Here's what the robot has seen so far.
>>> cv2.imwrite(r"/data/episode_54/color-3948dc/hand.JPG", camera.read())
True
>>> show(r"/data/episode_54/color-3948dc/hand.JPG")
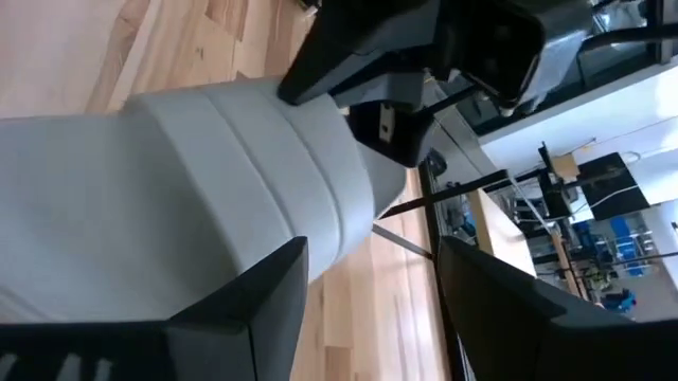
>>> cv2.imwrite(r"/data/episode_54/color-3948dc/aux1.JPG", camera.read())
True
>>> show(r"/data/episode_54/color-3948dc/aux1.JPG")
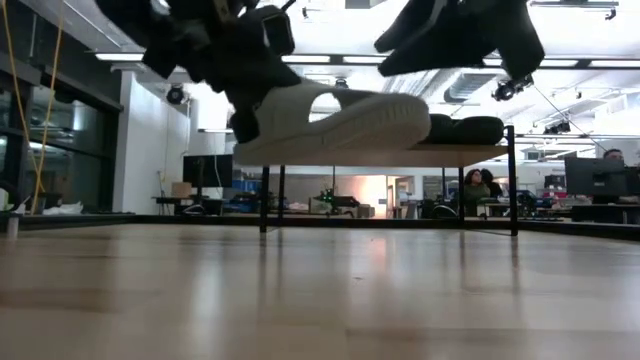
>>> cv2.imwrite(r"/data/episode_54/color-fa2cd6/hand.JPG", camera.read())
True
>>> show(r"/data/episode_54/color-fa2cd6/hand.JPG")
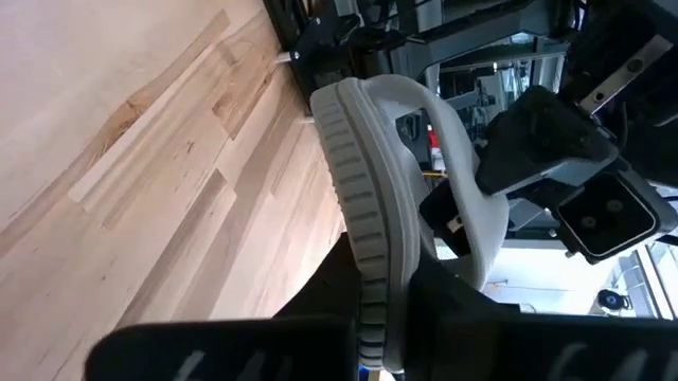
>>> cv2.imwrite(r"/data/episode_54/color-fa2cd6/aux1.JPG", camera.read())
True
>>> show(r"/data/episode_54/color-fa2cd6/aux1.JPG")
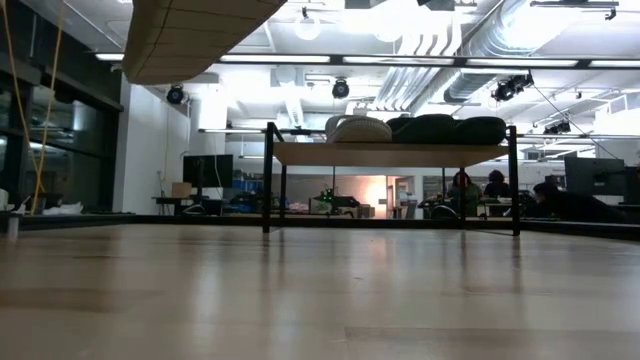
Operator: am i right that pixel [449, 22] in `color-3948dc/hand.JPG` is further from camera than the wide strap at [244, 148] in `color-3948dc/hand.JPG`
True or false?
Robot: true
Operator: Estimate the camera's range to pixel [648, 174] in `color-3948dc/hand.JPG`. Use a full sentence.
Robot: Pixel [648, 174] in `color-3948dc/hand.JPG` lies at roughly 4.36 m from the camera.
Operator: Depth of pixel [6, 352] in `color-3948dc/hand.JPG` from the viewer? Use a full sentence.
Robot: The estimated depth of pixel [6, 352] in `color-3948dc/hand.JPG` from the camera is 0.03 m.
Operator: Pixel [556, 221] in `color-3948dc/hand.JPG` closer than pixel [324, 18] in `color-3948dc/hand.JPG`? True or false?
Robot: false
